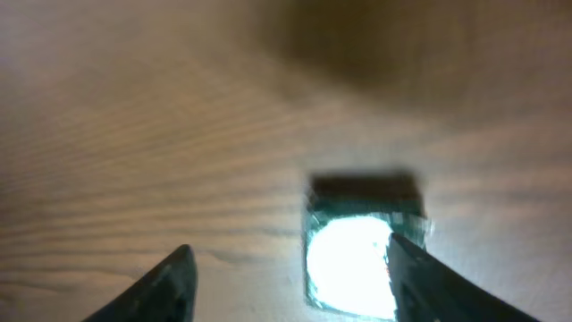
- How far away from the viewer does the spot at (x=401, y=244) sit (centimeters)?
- Approximately 8.6 cm
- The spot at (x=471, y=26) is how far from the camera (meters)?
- Approximately 0.147 m
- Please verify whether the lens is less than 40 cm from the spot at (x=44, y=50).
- Yes
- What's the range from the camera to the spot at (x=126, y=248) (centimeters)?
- Approximately 23.1 cm
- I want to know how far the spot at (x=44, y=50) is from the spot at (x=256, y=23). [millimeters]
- Approximately 169 mm
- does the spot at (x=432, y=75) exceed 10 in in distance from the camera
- No
